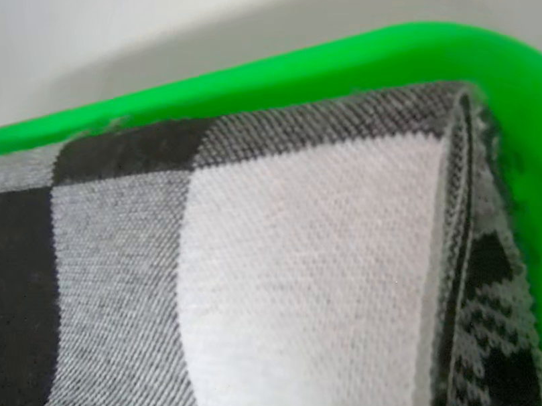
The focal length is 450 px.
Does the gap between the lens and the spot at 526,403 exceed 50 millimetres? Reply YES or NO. YES.
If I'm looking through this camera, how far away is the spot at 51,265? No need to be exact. 17 centimetres.
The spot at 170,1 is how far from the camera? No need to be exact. 32 centimetres.
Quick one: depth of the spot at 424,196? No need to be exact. 9 centimetres.
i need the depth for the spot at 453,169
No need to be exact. 9 centimetres.
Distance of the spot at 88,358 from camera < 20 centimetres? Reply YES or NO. YES.
